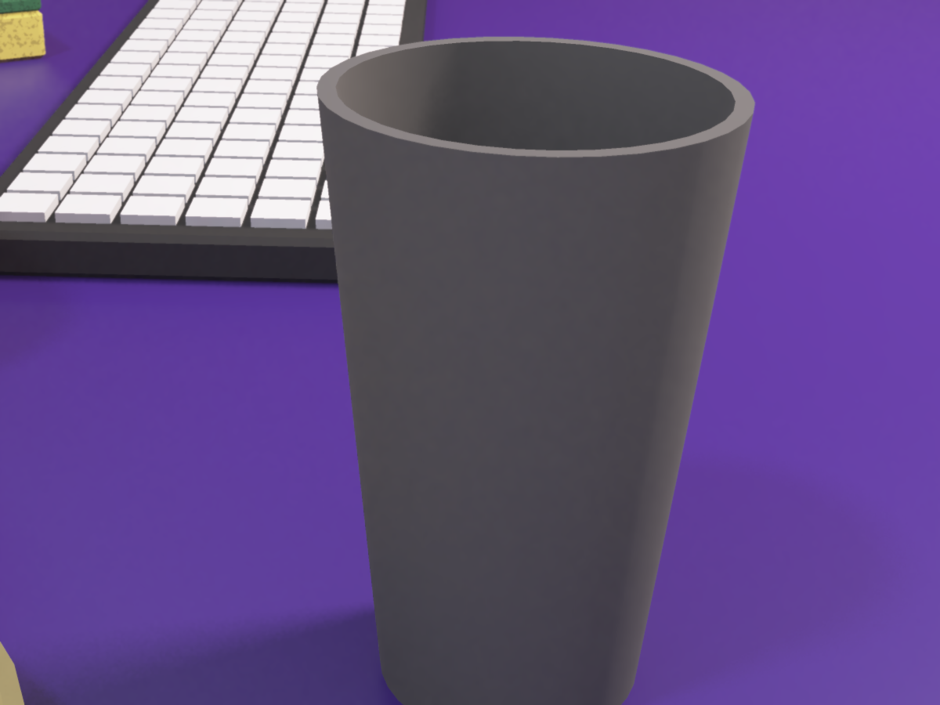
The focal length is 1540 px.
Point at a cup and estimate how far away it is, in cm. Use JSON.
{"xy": [523, 345], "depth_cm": 22.6}
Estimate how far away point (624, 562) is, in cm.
25.5
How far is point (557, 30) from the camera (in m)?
0.743
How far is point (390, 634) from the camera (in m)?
0.270
